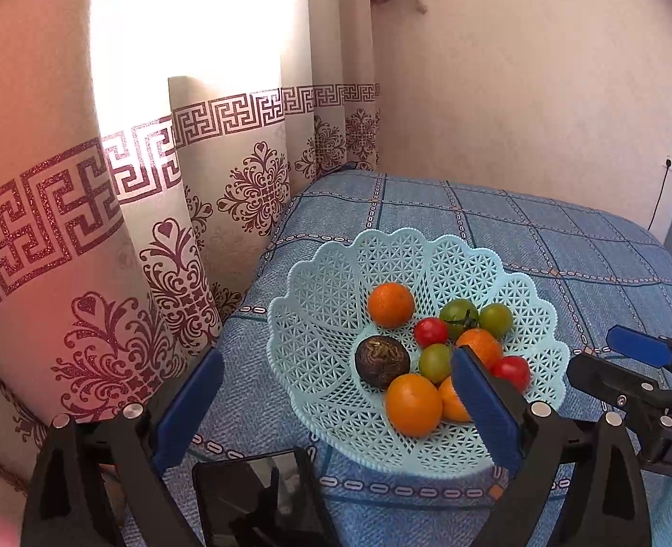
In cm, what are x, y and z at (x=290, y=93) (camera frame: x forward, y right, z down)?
(41.6, -7.5, -29.8)

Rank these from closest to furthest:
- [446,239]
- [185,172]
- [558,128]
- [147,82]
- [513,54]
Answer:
[147,82] → [446,239] → [185,172] → [513,54] → [558,128]

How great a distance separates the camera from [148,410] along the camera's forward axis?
0.066 metres

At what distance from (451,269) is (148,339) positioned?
25.4 cm

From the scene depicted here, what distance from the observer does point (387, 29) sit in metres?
0.802

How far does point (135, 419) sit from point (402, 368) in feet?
0.553

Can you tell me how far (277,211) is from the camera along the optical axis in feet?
1.396

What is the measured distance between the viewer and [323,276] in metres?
0.244

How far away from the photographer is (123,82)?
0.116m

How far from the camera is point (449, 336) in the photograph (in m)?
0.218

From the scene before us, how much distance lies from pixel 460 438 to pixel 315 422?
0.094m

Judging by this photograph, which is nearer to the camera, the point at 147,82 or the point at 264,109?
the point at 147,82

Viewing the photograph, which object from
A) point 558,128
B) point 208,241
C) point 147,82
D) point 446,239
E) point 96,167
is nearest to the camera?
point 96,167

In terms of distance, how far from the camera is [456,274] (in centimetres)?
25.9

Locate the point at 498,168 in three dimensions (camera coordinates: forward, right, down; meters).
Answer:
(0.997, 0.658, -0.421)

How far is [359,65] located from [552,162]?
0.878 meters

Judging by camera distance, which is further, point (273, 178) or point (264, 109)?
point (273, 178)

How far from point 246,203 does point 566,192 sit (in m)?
1.269

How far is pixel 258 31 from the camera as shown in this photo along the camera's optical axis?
0.288 m

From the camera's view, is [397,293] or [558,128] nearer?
[397,293]

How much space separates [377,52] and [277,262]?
3.330 feet

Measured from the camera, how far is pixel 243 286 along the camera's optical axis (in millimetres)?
454

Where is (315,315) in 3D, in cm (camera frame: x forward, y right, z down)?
(22.6, -1.6, 3.3)
